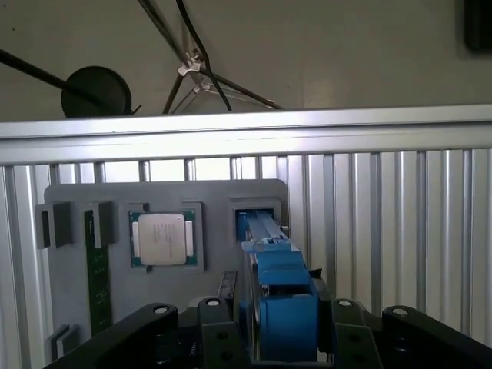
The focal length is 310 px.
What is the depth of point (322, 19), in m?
1.05
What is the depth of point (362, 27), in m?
1.05
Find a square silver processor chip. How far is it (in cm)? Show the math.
Location: (161, 231)
Edge pixels: (161, 213), (162, 264)
Size in pixels = sqrt((162 - 161)^2 + (264 - 213)^2) = 51 px
Actual size ≈ 4.3 cm
Distance = focal length * actual size / size in pixels = 310 * 4.3 / 51 = 26.1 cm
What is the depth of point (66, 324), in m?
0.26
